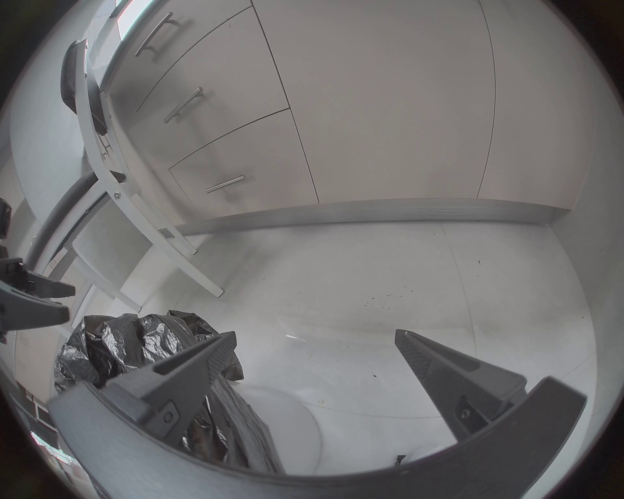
(1) distance from camera to the spot at pixel x=348, y=240? A rough figure will do.
Solution: ~18in
(2) How far apart are the spot at pixel x=317, y=127 and the spot at pixel x=364, y=240 in real space, point to point? A rough figure will do.
Solution: ~12in
(3) Give the 3D distance separating the spot at pixel x=196, y=246 and the spot at pixel x=243, y=283. A rough figure will do.
Solution: ~17in
(4) I want to know how far the spot at pixel x=196, y=246 is from the camera. A rough figure will do.
Solution: ~27in
(5) Estimate how far the spot at pixel x=352, y=280 lies from the spot at pixel x=348, y=240 in the physical scene. A rough figure will do.
Solution: ~5in
(6) Which is the more faraway one, the spot at pixel x=306, y=141 or the spot at pixel x=243, y=283?
Solution: The spot at pixel x=243, y=283
